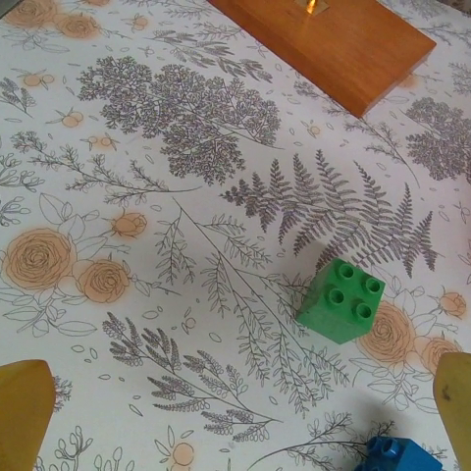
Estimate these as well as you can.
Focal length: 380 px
Is the green lego at [340, 304] less or more of a hazard to an arm working on the right side of the view than to one on the left?
more
On which side of the green lego at [340, 304], right or left as the camera sees it, should a brace go so it doesn't tip when the gripper pushes it sideways?
right
Would the blue lego at [391, 453] mostly fit inside a crop of the image's left half?
no
